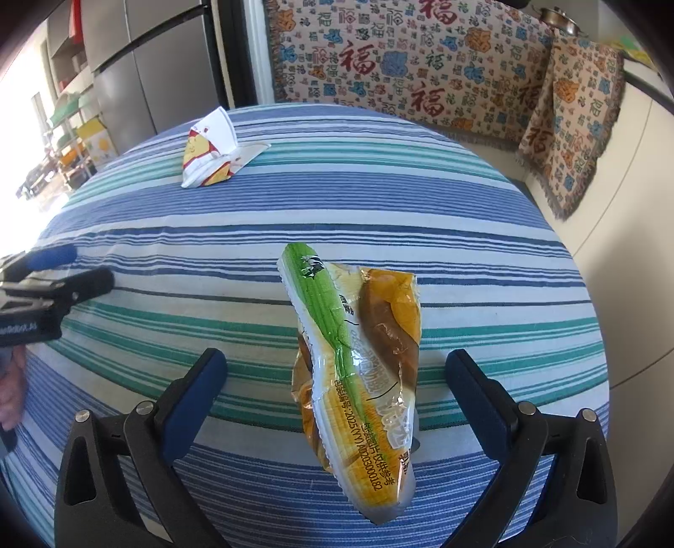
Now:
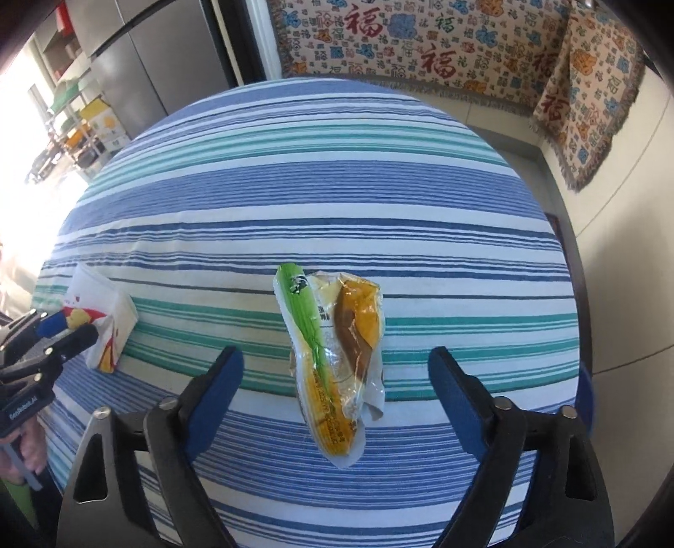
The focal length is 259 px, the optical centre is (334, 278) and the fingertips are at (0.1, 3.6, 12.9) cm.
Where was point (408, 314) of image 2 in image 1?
[433, 325]
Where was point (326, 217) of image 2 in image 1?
[330, 223]
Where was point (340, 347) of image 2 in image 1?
[372, 350]
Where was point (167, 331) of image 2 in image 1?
[136, 343]
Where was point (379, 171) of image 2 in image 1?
[384, 182]
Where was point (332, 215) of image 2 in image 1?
[337, 221]
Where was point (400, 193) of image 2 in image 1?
[409, 202]
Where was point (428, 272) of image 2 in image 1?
[449, 280]
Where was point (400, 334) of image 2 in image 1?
[426, 349]
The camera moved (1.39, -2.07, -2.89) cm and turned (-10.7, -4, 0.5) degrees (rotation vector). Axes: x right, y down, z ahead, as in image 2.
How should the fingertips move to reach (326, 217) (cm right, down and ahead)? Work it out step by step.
In image 1: (330, 223)
Lens distortion: small
Without the rotation = (330, 223) rotated by (10.7, 4, -0.5) degrees = (348, 170)
Shift in y = 170 − 217 = -47 px
Pixels from centre = 170 − 278 = -108 px
Depth = (focal length × move down − pixels from centre × move ahead) / shift = (259 × (-2.07) − (-108) × (-2.89)) / (-47) = (-536.13 − 312.12) / (-47) = -848.25 / (-47) = 18.0 cm
Right of the camera = (x − centre x) × depth / focal length = (326 − 334) × 18.0 / 259 = -0.6 cm
Down from the camera = (y − centre y) × depth / focal length = (217 − 278) × 18.0 / 259 = -4.2 cm
Offset = (right, down, depth) − fingertips = (-0.6, -4.2, 18.0) − (0.1, 3.6, 12.9) = (-0.7, -7.8, 5.1) cm
Would closing now pinch that exact spot? no
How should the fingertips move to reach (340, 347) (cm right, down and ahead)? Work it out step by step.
In image 1: (372, 350)
Lens distortion: small
Without the rotation = (372, 350) rotated by (10.7, 4, -0.5) degrees = (390, 300)
Shift in x = 390 − 340 = 50 px
Pixels from centre = 390 − 334 = 56 px
Depth = (focal length × move right − pixels from centre × move ahead) / shift = (259 × 1.39 − 56 × (-2.89)) / 50 = (360.01 − (-161.84)) / 50 = 521.85 / 50 = 10.4 cm
Right of the camera = (x − centre x) × depth / focal length = (340 − 334) × 10.4 / 259 = 0.2 cm
Down from the camera = (y − centre y) × depth / focal length = (347 − 278) × 10.4 / 259 = 2.8 cm
Offset = (right, down, depth) − fingertips = (0.2, 2.8, 10.4) − (0.1, 3.6, 12.9) = (0.1, -0.8, -2.5) cm
Would closing now pinch that exact spot? maybe
